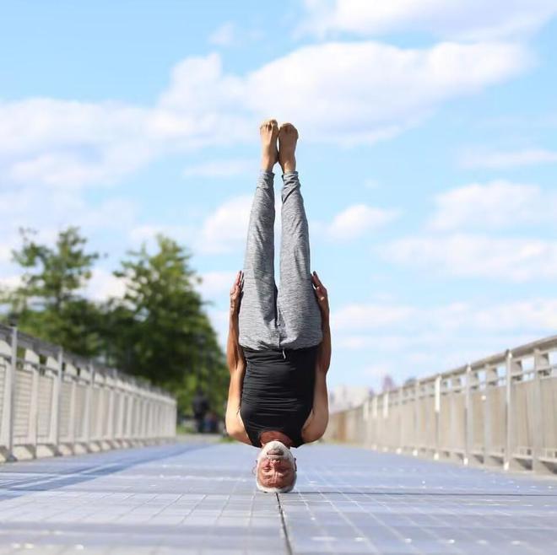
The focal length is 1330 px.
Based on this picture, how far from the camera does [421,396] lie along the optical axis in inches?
1043

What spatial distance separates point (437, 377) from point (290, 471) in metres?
15.1

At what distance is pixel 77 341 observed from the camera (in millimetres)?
65250

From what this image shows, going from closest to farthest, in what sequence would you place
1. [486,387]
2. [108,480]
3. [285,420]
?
[285,420]
[108,480]
[486,387]

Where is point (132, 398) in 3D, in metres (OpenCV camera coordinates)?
(-3.29, 2.74, 30.00)

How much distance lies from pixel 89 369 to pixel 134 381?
8765mm

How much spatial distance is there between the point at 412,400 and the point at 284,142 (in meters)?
19.6

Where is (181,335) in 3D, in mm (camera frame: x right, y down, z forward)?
(-4991, 2960, 67875)

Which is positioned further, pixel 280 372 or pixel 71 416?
pixel 71 416

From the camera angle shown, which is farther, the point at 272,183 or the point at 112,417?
the point at 112,417

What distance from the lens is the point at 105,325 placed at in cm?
6594

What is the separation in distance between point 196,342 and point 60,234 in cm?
886

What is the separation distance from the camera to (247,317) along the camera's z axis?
9.01m

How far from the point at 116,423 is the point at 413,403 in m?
6.42

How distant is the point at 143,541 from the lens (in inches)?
214

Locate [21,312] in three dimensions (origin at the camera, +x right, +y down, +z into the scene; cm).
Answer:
(-1275, 174, 6575)

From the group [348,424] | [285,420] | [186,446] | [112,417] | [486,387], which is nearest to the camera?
[285,420]

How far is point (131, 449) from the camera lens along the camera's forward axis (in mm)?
26656

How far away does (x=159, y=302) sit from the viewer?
68.3 meters

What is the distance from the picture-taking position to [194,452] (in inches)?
957

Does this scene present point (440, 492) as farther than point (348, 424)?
No

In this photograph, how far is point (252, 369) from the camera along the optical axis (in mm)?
9078

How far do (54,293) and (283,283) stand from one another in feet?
189
